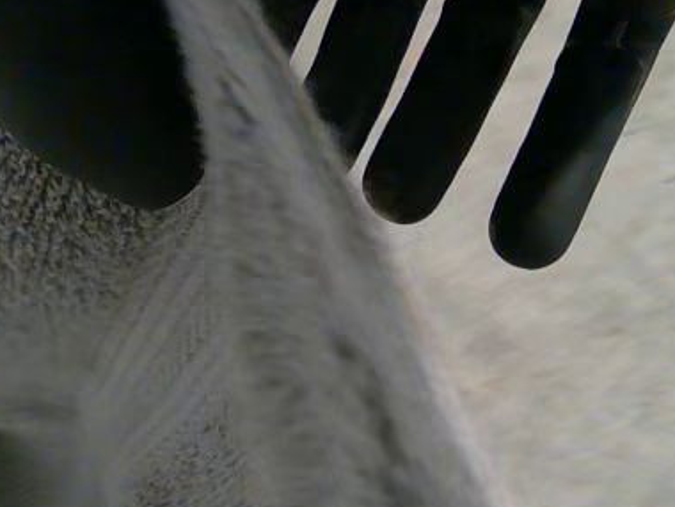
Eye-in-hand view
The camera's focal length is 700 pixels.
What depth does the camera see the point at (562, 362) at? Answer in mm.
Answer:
621 mm.
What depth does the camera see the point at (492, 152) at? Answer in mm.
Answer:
622 mm.
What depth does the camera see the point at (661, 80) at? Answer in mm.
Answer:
577 mm.
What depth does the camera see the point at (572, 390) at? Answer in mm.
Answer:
621 mm.
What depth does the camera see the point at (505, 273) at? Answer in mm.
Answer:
628 mm.
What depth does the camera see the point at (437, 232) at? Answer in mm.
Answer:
643 mm.
